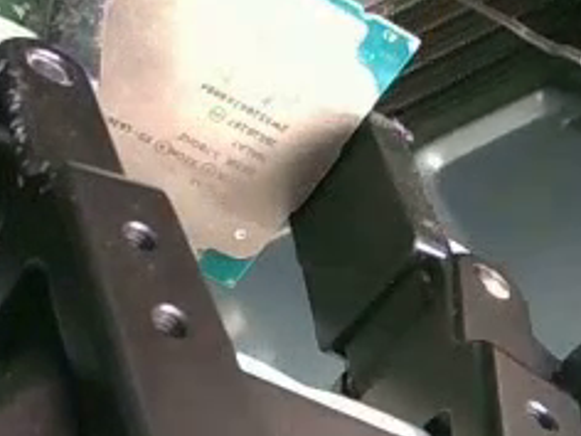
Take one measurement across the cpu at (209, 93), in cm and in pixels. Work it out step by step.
Actual span ≈ 4.0 cm
Endpoints: (98, 26), (327, 166)
Span in pixels = √((327 - 98)² + (166 - 26)²) = 268 px
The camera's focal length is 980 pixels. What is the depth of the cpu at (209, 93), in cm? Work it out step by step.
Distance = focal length · actual span / span in pixels = 980 · 4.0 / 268 = 14.6 cm
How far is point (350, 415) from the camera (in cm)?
9.0
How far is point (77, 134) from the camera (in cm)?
10.9
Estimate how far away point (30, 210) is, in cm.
9.3
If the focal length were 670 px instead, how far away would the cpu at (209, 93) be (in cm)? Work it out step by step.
Distance = focal length · actual span / span in pixels = 670 · 4.0 / 268 = 10.0 cm
